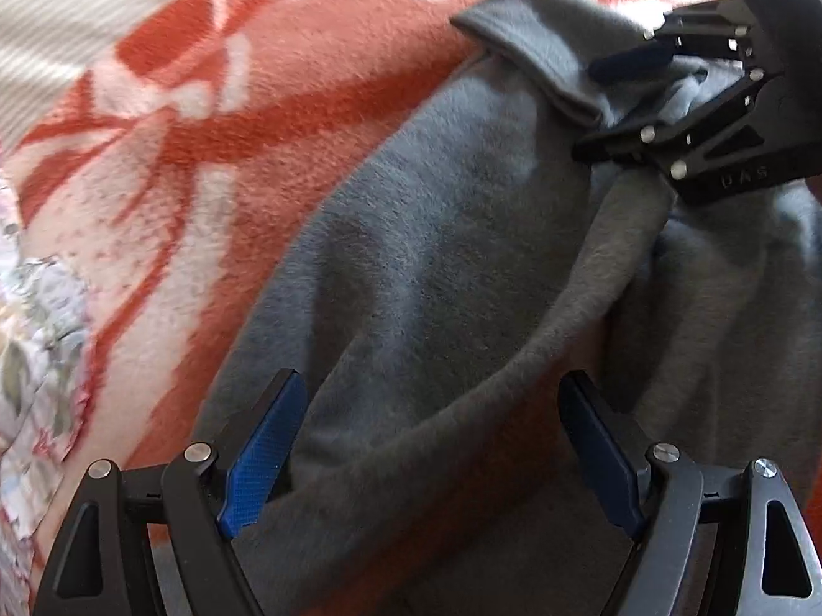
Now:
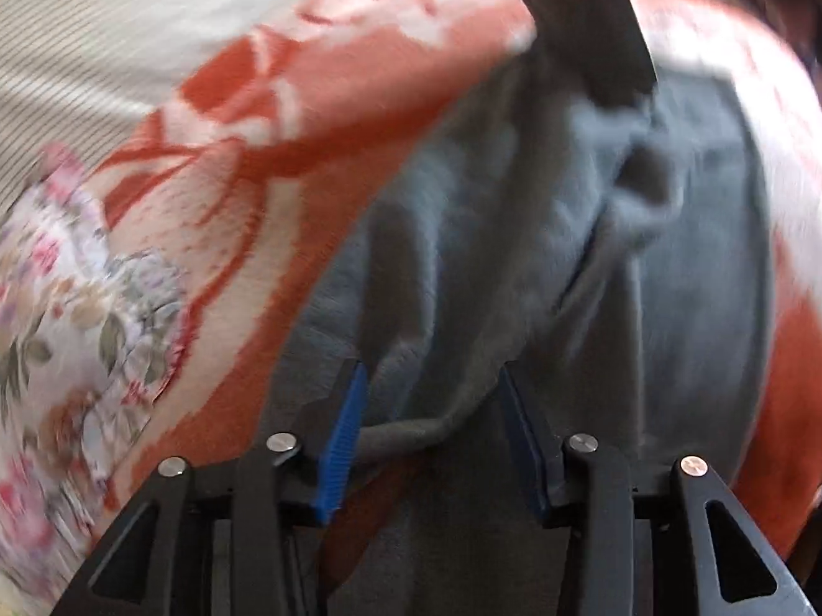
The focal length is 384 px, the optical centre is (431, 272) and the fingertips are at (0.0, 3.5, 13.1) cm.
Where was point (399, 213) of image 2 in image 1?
[359, 220]
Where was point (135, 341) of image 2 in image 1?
[41, 376]
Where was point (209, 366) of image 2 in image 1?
[118, 427]
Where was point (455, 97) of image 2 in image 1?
[451, 61]
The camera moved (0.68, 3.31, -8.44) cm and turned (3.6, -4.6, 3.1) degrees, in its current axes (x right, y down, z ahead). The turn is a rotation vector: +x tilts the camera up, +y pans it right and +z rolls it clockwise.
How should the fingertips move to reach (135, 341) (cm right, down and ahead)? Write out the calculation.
Match in image 1: (41, 376)
Lens distortion: too large to triangulate
Depth ≈ 23.7 cm
Right of the camera ≈ -23.7 cm
Down from the camera ≈ 5.5 cm
Offset = (right, down, depth) - fingertips = (-23.7, 5.5, 23.7) - (0.0, 3.5, 13.1) = (-23.7, 2.0, 10.6) cm
Would the fingertips close on that exact spot? no
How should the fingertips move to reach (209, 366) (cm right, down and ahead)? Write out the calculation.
Match in image 1: (118, 427)
Lens distortion: too large to triangulate
Depth ≈ 22.9 cm
Right of the camera ≈ -15.4 cm
Down from the camera ≈ 6.5 cm
Offset = (right, down, depth) - fingertips = (-15.4, 6.5, 22.9) - (0.0, 3.5, 13.1) = (-15.4, 3.0, 9.8) cm
Would the fingertips close on that exact spot? no
